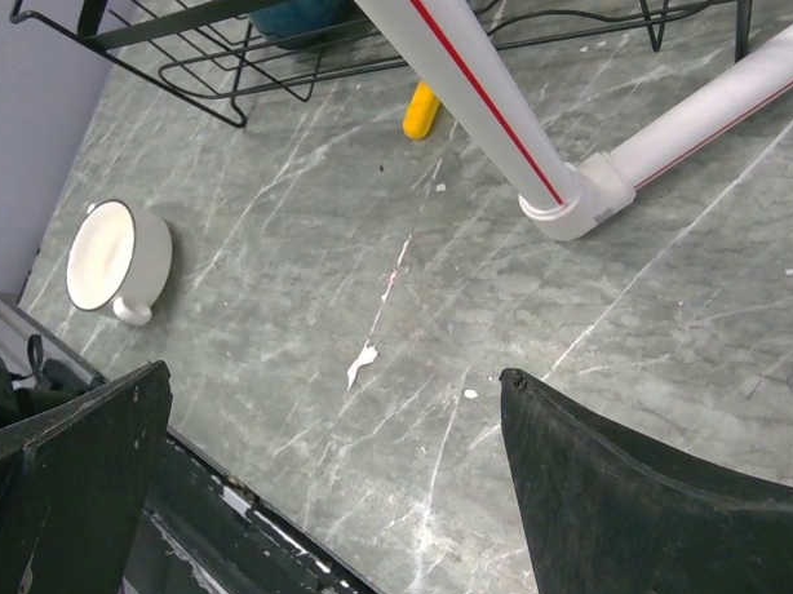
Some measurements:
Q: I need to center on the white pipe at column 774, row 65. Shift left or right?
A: Right.
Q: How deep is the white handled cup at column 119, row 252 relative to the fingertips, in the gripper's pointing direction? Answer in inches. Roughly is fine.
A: Around 11 in.
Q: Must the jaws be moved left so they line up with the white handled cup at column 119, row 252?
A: Yes.
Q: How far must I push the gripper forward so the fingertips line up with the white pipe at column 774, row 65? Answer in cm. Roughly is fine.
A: Around 18 cm.
